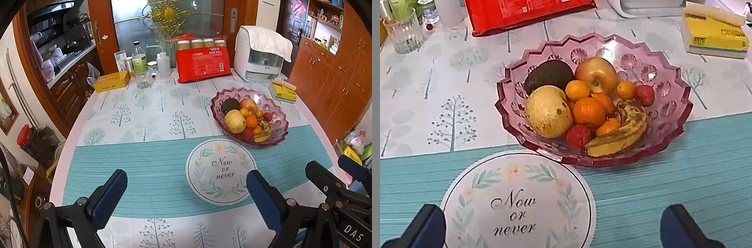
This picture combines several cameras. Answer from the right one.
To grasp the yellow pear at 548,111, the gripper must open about 5.6 cm.
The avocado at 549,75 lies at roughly 45.4 cm from the camera.
